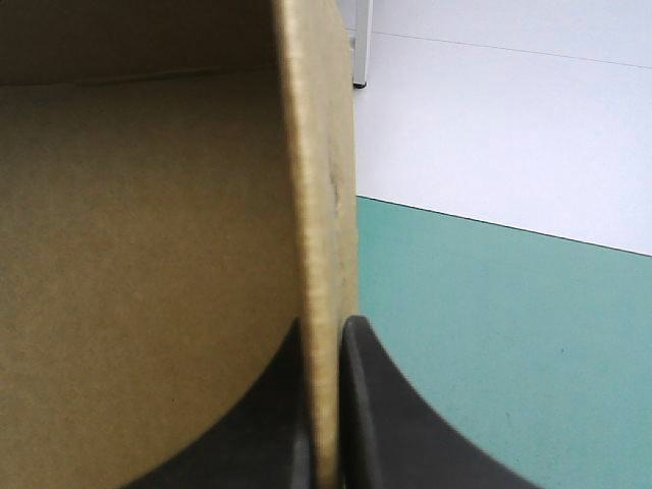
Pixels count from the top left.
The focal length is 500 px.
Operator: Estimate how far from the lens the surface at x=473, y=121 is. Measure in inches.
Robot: 27.6 in
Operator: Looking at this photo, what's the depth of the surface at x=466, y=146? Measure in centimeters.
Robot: 67.0 cm
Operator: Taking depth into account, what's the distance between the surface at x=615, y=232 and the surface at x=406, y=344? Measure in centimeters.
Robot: 28.5 cm
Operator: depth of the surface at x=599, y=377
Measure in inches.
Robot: 18.5 in
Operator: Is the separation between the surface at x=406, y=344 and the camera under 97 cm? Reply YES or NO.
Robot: YES
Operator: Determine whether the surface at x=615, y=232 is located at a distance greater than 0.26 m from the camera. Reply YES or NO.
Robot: YES
